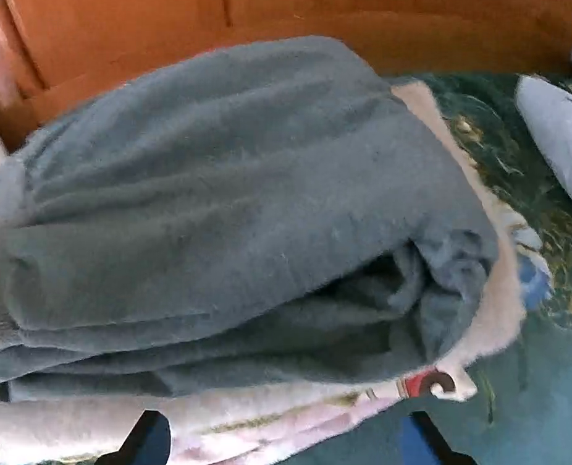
Q1. What's the distance to the spot at pixel column 449, row 422 from the camera position?
A1. 0.249 metres

Q2. Would you say the spot at pixel column 139, row 381 lies more than 0.071 metres from where the camera is? True or false?
A2. true

Q3. The spot at pixel column 508, row 217 — depth?
A3. 0.389 metres

